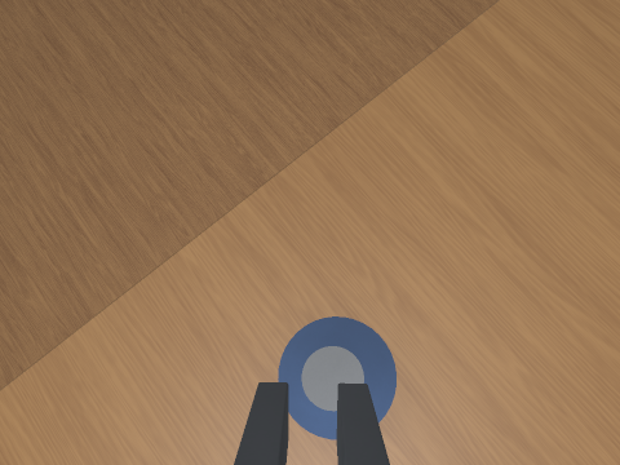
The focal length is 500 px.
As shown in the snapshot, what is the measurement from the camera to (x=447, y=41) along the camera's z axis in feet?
1.483

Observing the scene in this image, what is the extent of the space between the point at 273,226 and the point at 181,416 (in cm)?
16.6

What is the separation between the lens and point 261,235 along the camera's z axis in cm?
42.2

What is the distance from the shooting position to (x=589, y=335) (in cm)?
37.7

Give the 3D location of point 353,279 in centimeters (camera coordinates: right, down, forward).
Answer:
(3.5, 3.8, 40.5)

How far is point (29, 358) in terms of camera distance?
3.389ft

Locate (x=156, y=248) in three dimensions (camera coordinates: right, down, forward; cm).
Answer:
(-32.4, 3.4, 106.8)

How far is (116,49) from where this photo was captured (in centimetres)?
120.8

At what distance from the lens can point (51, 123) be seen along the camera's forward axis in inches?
46.16

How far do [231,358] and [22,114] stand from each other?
1068mm

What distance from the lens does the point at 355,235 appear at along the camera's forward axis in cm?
41.4

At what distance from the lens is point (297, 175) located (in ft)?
1.419

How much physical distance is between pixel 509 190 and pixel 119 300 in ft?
1.095

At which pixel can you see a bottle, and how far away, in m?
(335,371), 0.242 m

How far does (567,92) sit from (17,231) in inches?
43.49
